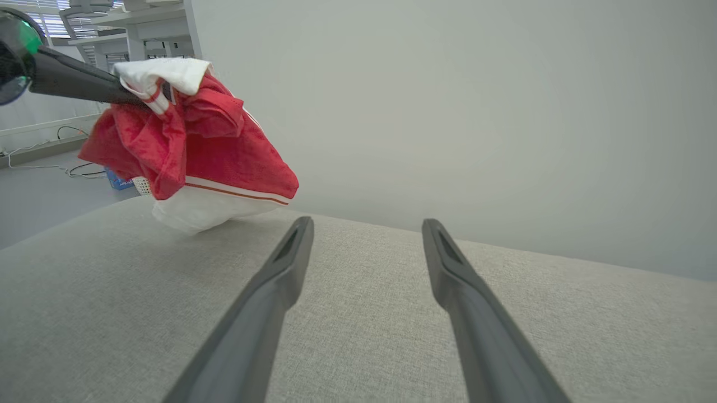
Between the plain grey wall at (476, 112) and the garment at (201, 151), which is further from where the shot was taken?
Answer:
The plain grey wall is further.
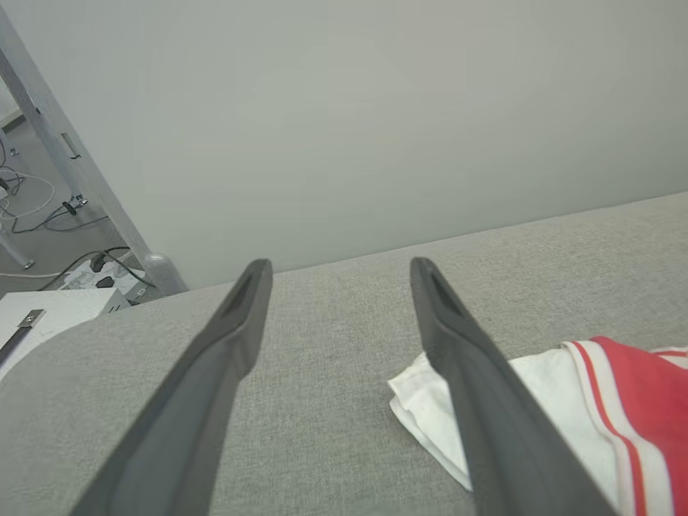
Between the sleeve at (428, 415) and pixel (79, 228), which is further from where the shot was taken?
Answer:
Pixel (79, 228) is further.
